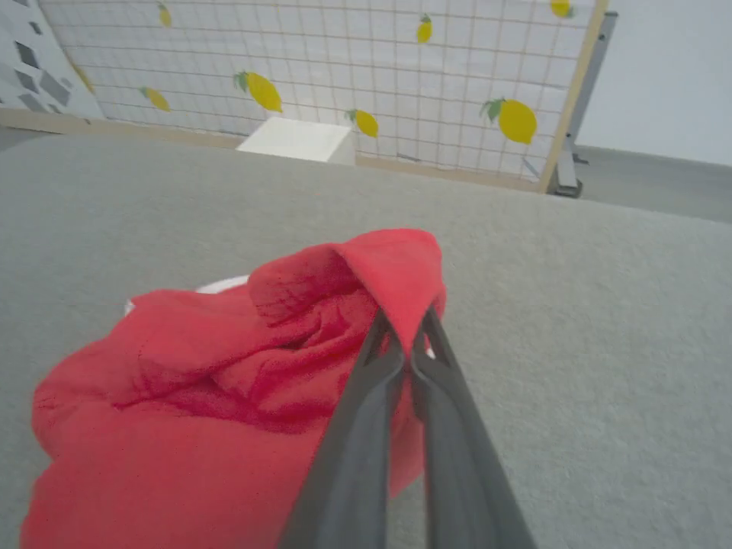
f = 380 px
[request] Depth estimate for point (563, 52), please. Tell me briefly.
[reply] The camera is 64.3 cm from point (563, 52).
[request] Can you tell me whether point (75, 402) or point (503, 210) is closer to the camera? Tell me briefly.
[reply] That would be point (75, 402).
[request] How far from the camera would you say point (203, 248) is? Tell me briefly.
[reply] It's roughly 31.4 cm from the lens.
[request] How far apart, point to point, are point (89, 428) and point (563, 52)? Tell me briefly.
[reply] Somewhere around 81.9 cm.
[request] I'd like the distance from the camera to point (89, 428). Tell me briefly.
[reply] The depth is 18.2 cm.
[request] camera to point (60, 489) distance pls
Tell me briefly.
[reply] The camera is 16.4 cm from point (60, 489).
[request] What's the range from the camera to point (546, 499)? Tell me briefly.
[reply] About 17.7 cm.
